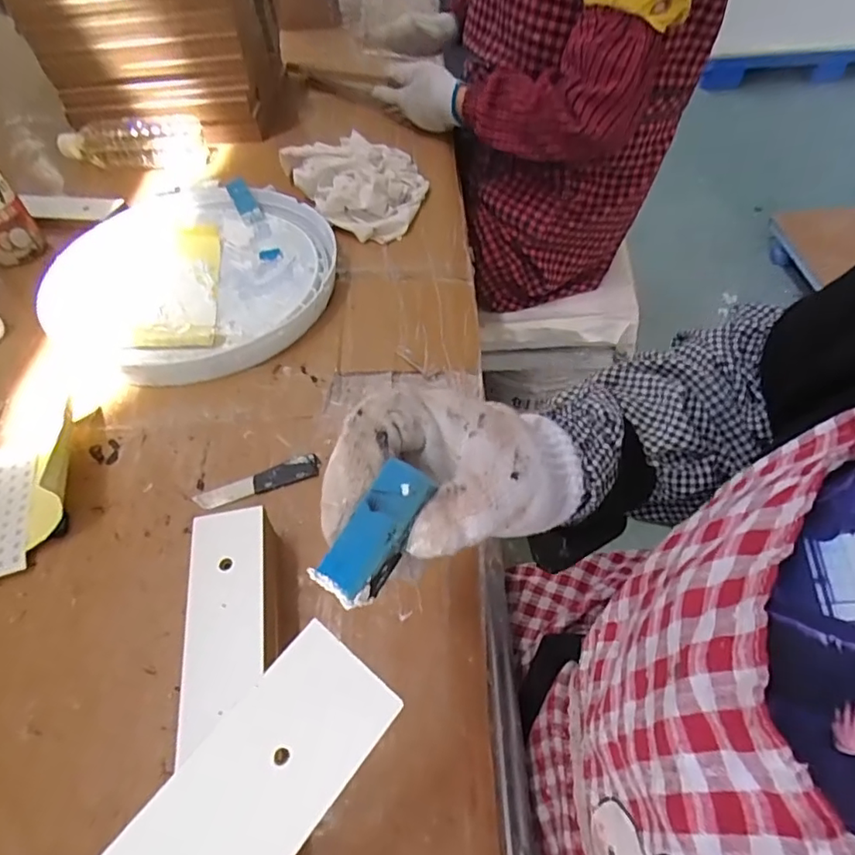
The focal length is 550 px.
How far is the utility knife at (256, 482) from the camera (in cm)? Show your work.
Opposite edges: (194, 503), (320, 461)
Actual size across the line of sight ≈ 11.2 cm
Size in the image = √((320 - 194)² + (503 - 461)²) = 133 px
Depth = focal length · actual size / size in the image = 550 · 11.2 / 133 = 46.3 cm
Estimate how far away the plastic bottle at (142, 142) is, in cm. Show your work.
Opposite edges: (59, 150), (205, 139)
Actual size across the line of sight ≈ 21.2 cm
Size in the image = √((205 - 59)² + (150 - 139)²) = 146 px
Depth = focal length · actual size / size in the image = 550 · 21.2 / 146 = 79.9 cm
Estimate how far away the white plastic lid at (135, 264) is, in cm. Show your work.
Opposite edges: (39, 323), (335, 238)
Actual size across the line of sight ≈ 34.5 cm
Size in the image = √((335 - 39)² + (323 - 238)²) = 308 px
Depth = focal length · actual size / size in the image = 550 · 34.5 / 308 = 61.6 cm
